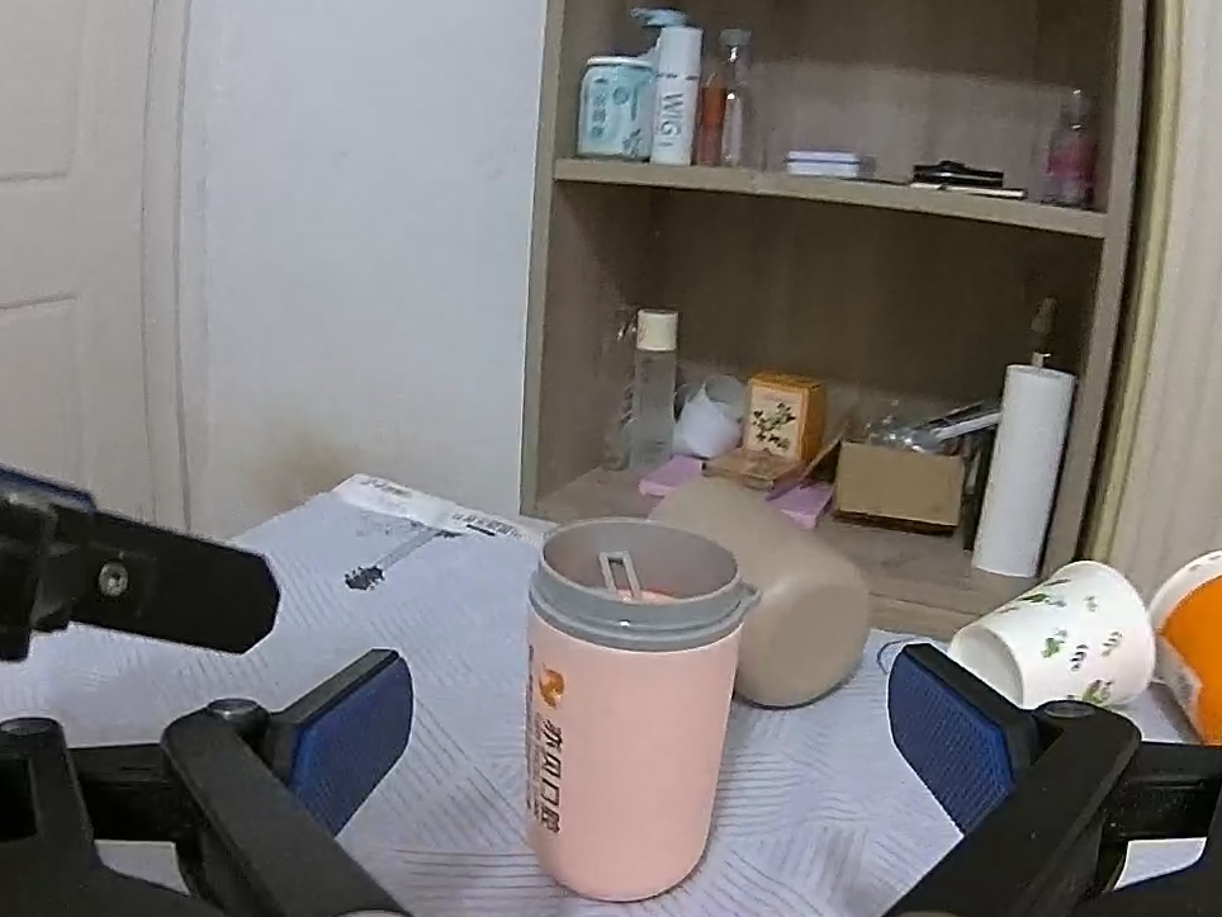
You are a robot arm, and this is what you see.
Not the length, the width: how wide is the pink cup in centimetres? 5.9 centimetres
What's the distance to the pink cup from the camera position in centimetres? 24.5 centimetres
